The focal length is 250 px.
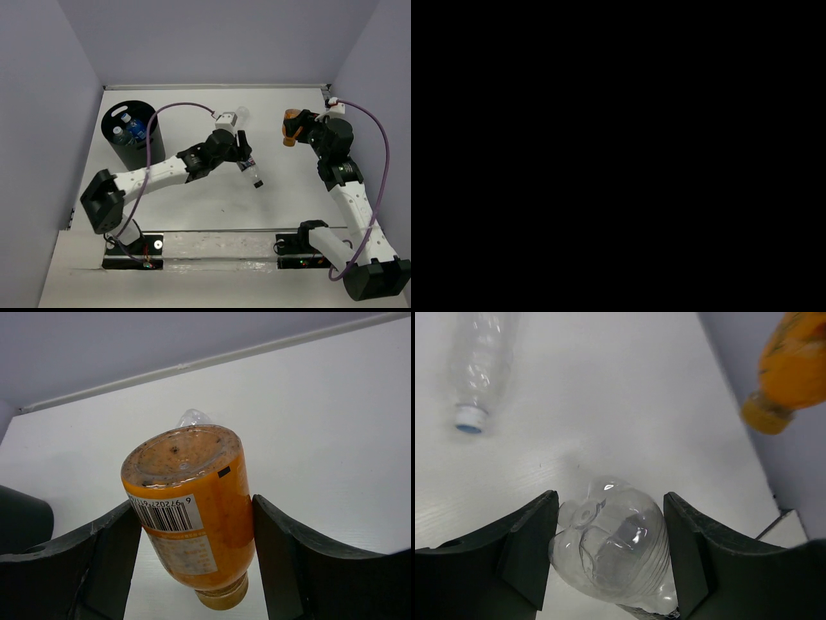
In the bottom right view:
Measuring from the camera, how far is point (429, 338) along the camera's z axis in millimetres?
299

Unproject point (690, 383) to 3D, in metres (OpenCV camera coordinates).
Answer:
(0.137, -0.172, 0.501)

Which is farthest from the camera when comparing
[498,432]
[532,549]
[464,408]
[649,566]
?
[498,432]

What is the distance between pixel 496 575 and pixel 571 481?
0.902 feet

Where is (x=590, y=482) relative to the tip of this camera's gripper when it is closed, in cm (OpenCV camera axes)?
(-4.0, 0.2, 21.2)

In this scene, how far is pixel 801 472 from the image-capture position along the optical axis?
0.556m

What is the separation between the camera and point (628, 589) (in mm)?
134

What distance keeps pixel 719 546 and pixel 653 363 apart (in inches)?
17.87

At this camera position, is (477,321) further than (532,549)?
Yes

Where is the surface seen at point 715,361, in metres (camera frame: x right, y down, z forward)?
(0.210, -0.244, 0.559)

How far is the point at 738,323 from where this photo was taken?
55.8 cm

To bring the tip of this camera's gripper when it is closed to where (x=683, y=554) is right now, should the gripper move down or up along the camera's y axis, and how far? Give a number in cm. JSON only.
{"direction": "down", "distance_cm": 1.9}

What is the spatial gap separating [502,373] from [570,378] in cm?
10.9

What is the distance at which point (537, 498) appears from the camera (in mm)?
133

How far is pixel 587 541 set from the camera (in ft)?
0.443

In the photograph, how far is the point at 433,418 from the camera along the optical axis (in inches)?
11.21

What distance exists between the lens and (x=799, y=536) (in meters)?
0.571

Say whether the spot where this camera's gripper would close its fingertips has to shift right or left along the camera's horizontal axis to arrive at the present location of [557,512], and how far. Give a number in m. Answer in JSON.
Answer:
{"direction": "left", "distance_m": 0.032}

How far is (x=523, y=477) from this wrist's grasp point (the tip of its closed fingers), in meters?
0.208

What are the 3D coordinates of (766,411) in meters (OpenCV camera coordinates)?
(0.119, -0.048, 0.206)

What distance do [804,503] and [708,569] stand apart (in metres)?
0.638

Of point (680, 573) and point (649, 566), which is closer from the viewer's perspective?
point (680, 573)

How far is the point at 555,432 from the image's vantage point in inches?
13.78

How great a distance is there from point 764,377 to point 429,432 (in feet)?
1.122

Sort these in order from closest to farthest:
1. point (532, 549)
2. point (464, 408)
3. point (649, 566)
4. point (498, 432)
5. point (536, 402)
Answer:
point (532, 549) → point (649, 566) → point (464, 408) → point (498, 432) → point (536, 402)

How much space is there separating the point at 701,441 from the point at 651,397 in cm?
13.0

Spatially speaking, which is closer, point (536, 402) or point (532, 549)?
point (532, 549)
